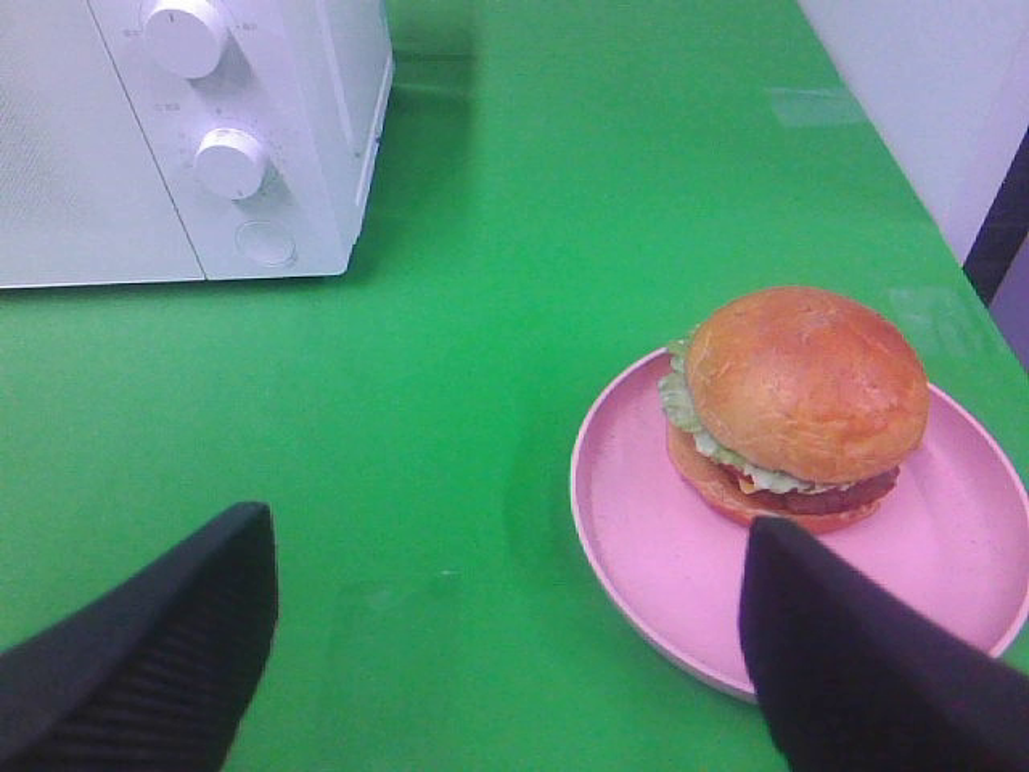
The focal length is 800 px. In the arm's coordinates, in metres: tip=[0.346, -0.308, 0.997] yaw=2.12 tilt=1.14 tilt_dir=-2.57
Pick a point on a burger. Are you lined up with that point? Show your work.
Burger: at (801, 404)
Going straight down, the gripper lands: below the image
Offset right in the image: about 0.114 m
Offset up in the image: about 0.150 m
Image right, in the arm's axes = (cos(yaw), sin(yaw)) = (cos(2.12), sin(2.12)) = (-0.522, 0.853)
Image up, in the arm's axes = (-sin(yaw), cos(yaw)) = (-0.853, -0.522)
Move = offset right * image right + offset up * image up = 0.114 * (-0.522, 0.853) + 0.150 * (-0.853, -0.522) = (-0.187, 0.019) m
New position = tip + move = (0.346, -0.308) + (-0.187, 0.019) = (0.159, -0.289) m
Length of the move = sqrt((-0.187)^2 + 0.019^2) = 0.188 m
Lined up (within 0.02 m)? 0.188 >= 0.02, so no
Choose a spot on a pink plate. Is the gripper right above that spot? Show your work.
Pink plate: at (643, 541)
Going straight down, the gripper lands: below the image
Offset right in the image: about 0.058 m
Offset up in the image: about 0.145 m
Image right, in the arm's axes = (cos(yaw), sin(yaw)) = (cos(2.12), sin(2.12)) = (-0.522, 0.853)
Image up, in the arm's axes = (-sin(yaw), cos(yaw)) = (-0.853, -0.522)
Move = offset right * image right + offset up * image up = 0.058 * (-0.522, 0.853) + 0.145 * (-0.853, -0.522) = (-0.154, -0.026) m
New position = tip + move = (0.346, -0.308) + (-0.154, -0.026) = (0.192, -0.334) m
Length of the move = sqrt((-0.154)^2 + (-0.026)^2) = 0.156 m
Lined up (within 0.02 m)? 0.156 >= 0.02, so no
